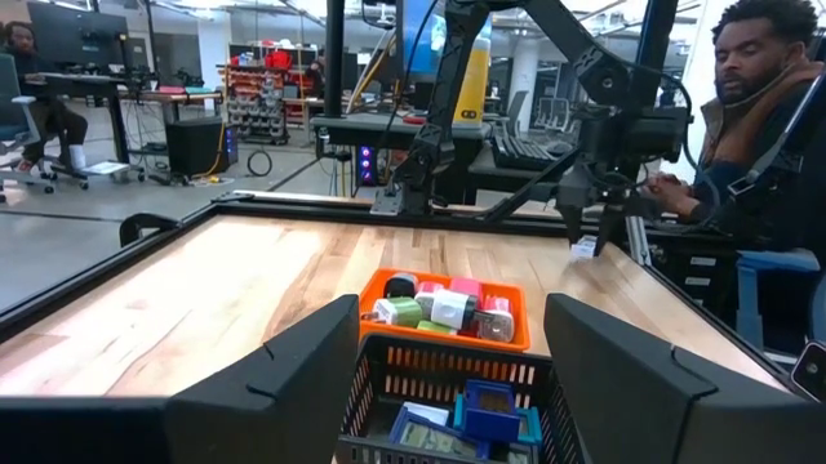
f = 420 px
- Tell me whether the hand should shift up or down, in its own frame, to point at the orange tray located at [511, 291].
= down
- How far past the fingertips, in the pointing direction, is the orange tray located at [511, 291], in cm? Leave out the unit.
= 27.2
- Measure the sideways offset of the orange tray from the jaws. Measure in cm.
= right: 8.3
